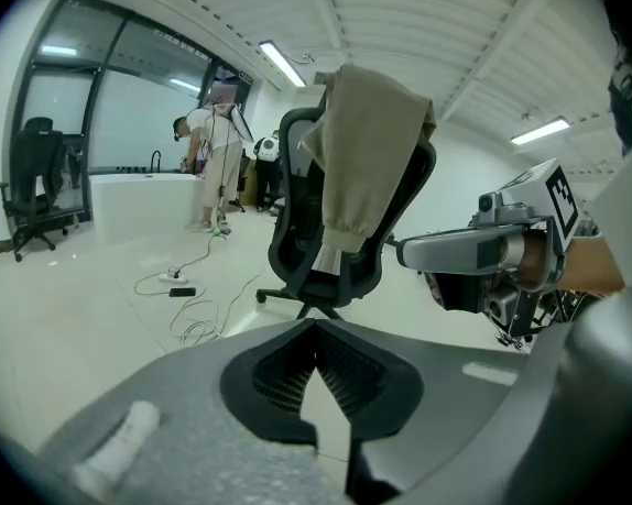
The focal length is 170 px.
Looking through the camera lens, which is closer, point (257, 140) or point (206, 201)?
point (206, 201)

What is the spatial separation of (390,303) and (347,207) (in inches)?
49.52

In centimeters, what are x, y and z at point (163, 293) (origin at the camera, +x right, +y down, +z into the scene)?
(-90.9, 26.1, 77.2)

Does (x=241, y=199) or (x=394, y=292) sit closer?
(x=394, y=292)

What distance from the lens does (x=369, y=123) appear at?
0.308m

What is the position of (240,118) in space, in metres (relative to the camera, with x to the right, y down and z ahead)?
(-0.771, -1.372, 1.302)

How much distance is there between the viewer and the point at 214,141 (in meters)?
1.269

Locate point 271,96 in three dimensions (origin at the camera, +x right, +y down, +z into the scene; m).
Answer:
(-0.879, -3.123, 2.453)

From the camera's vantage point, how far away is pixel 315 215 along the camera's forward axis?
0.601 meters

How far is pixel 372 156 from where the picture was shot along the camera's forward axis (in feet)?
1.070

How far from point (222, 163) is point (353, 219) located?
1686mm

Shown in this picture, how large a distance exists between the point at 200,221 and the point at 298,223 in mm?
1604

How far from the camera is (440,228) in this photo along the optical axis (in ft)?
9.009

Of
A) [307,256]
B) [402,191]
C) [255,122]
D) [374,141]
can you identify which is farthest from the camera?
[255,122]

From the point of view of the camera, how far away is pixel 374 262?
65.8 cm

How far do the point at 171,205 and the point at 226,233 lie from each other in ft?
2.200

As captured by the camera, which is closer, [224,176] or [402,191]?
[402,191]

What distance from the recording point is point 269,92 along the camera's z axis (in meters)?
2.368

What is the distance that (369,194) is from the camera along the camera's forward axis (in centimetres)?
34.8

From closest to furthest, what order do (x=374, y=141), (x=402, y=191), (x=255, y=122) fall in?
(x=374, y=141), (x=402, y=191), (x=255, y=122)

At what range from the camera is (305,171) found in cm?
52.6

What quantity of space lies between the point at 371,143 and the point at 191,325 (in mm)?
1044

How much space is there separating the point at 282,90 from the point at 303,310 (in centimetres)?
419.2
